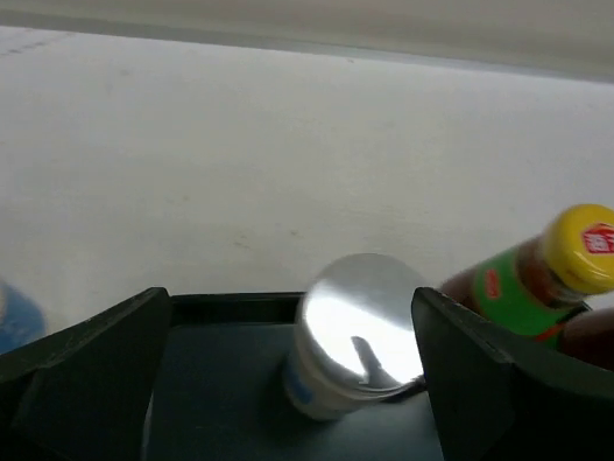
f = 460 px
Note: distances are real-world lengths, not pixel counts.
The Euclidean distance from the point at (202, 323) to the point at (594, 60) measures 49.5 centimeters.
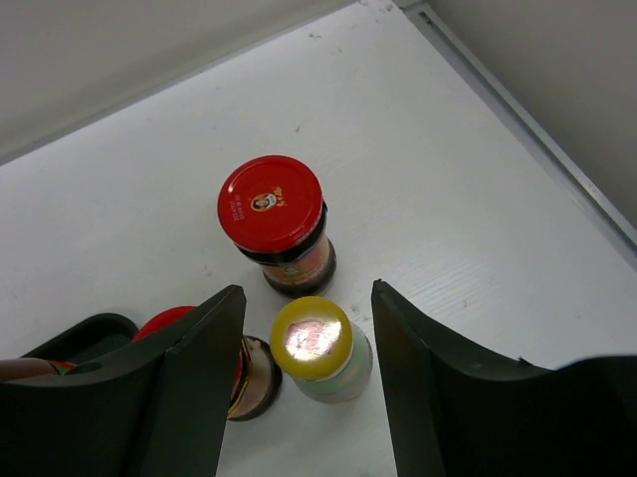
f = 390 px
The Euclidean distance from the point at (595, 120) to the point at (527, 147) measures 6.2 centimeters.
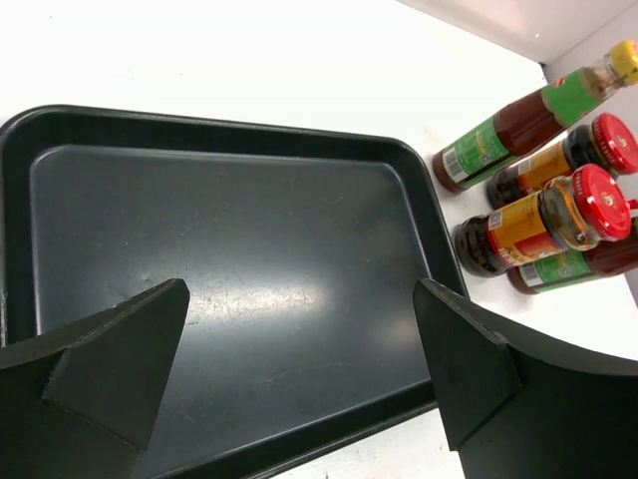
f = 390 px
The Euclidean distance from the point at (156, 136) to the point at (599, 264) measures 40.1 centimeters.
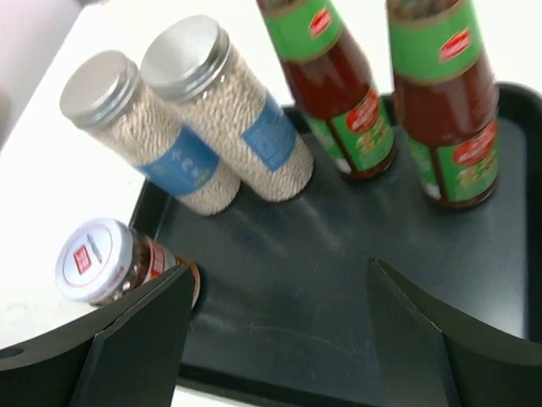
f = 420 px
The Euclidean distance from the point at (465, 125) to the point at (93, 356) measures 19.7 centimeters.
